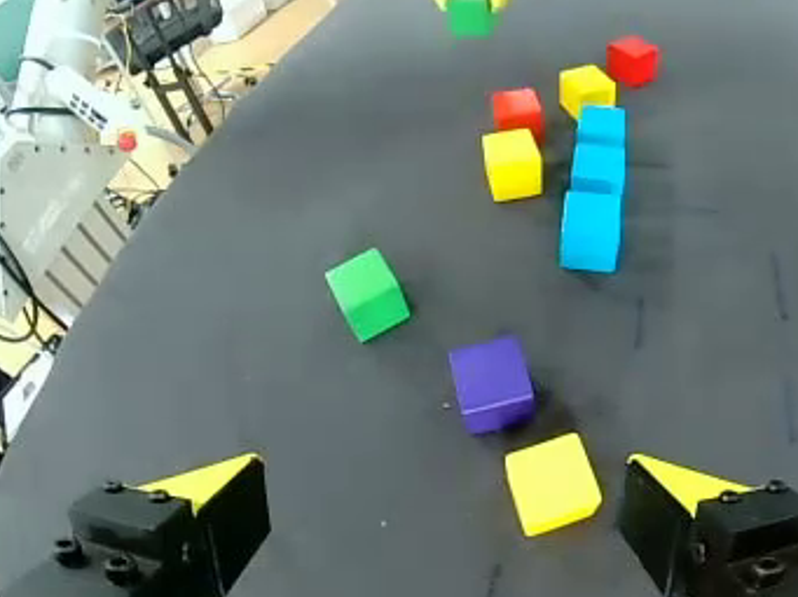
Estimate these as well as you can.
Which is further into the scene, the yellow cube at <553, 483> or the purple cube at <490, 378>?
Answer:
purple cube
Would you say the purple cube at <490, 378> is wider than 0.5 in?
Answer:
yes
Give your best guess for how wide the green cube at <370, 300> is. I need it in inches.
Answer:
1.2
